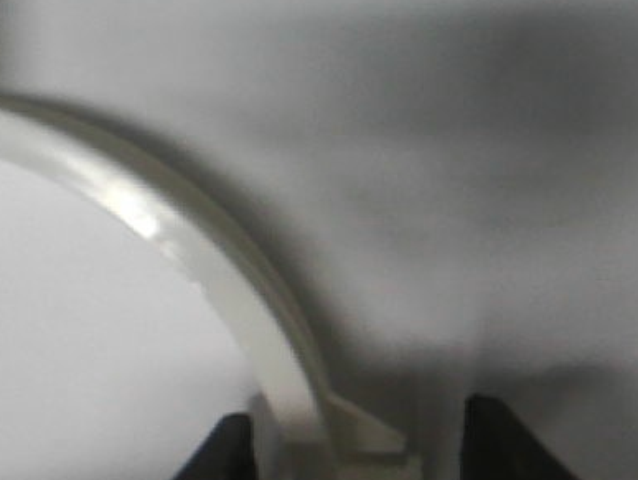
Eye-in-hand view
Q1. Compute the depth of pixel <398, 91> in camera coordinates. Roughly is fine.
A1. About 115 millimeters.

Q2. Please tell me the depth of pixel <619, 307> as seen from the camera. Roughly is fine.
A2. About 118 millimeters.

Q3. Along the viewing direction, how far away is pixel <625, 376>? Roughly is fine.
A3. About 119 millimeters.

